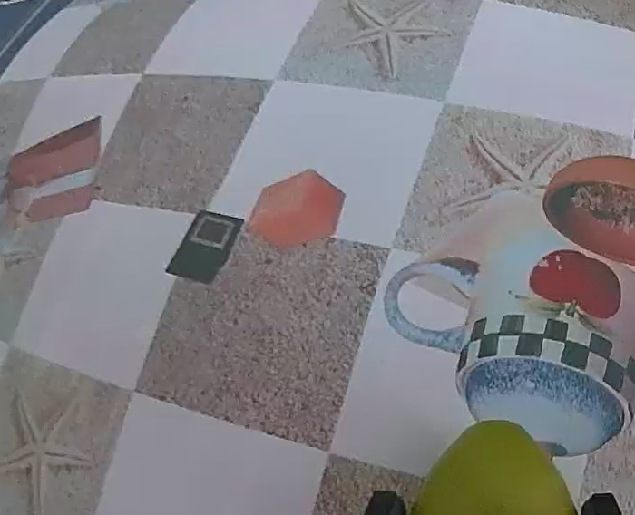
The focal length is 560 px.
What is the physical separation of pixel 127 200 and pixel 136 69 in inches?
2.90

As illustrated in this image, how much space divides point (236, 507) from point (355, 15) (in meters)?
0.188

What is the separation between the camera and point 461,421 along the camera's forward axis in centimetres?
13.6

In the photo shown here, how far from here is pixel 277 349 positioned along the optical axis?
159 mm

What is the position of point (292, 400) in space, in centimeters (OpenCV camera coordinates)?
(-0.8, 3.9, 15.1)

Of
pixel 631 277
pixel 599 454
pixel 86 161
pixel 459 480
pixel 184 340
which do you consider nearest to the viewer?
pixel 459 480

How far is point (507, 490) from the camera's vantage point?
95 mm

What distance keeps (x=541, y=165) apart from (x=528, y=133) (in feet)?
0.045

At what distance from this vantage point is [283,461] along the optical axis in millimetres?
143

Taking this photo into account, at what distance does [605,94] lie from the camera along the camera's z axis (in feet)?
0.574

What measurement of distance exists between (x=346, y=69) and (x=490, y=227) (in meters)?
0.088

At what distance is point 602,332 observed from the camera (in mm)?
137

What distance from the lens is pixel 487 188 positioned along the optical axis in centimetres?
16.7

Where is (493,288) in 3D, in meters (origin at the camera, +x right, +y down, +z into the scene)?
(0.049, 0.008, 0.151)

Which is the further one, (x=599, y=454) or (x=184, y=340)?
(x=184, y=340)

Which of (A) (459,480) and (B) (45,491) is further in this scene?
(B) (45,491)

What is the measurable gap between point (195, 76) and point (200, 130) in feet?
0.105

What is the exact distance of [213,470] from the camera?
0.147m

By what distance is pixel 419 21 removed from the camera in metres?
0.211

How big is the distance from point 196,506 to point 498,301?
4.05 inches

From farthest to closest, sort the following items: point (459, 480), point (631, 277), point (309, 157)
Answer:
point (309, 157)
point (631, 277)
point (459, 480)

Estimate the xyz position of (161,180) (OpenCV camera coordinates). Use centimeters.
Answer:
(-5.9, -2.9, 20.2)
